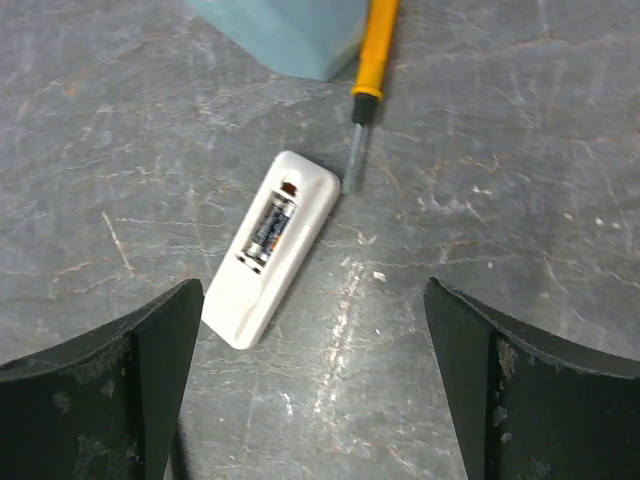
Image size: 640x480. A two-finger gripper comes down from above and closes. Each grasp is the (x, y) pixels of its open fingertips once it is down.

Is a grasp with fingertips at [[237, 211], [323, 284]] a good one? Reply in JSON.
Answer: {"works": true}

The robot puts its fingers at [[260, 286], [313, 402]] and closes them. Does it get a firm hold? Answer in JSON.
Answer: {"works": false, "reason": "finger_hits_object"}

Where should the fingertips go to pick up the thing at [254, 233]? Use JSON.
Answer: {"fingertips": [[237, 228], [312, 280]]}

